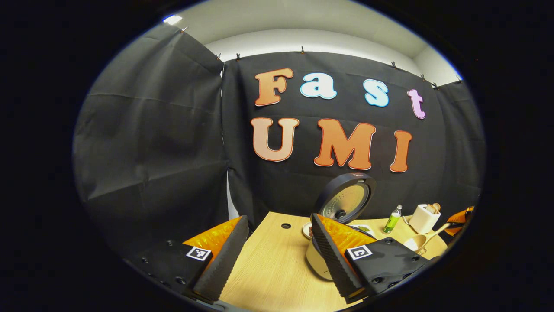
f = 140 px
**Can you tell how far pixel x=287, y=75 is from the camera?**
0.800 m

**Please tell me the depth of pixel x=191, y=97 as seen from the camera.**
0.634 m

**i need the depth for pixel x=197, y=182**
0.707 m

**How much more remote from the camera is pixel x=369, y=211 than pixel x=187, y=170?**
0.110 m

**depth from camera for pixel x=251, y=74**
0.866 m

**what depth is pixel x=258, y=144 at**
0.941 m

